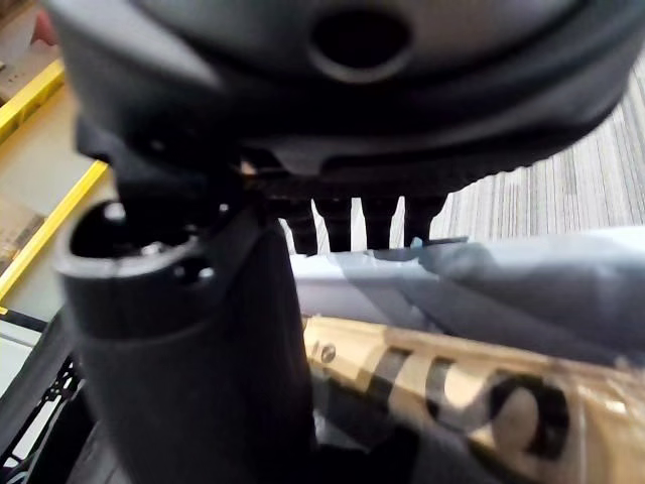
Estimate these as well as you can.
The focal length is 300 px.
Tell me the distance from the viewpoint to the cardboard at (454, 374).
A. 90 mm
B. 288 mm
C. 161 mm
A
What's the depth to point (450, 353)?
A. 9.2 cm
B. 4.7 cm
A
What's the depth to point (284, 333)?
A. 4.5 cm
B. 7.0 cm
B
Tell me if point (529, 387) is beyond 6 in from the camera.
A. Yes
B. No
B
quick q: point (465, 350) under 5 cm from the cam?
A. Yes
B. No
B
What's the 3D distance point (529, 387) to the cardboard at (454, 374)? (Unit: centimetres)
1.9 cm
